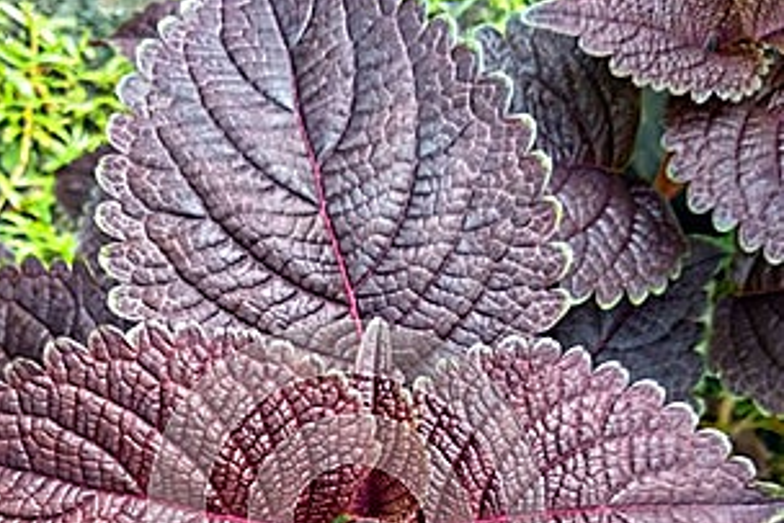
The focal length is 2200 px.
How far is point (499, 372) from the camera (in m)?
0.317
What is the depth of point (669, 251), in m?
0.379
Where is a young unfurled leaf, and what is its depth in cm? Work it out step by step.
Location: (326, 168)
Endpoints: (125, 96), (563, 261)
Span in pixels = sqrt((563 - 125)**2 + (261 - 96)**2) = 468 px
Actual span ~ 7.0 cm
Distance = focal length * actual span / span in pixels = 2200 * 7.0 / 468 = 32.9 cm
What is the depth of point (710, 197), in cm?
36.3
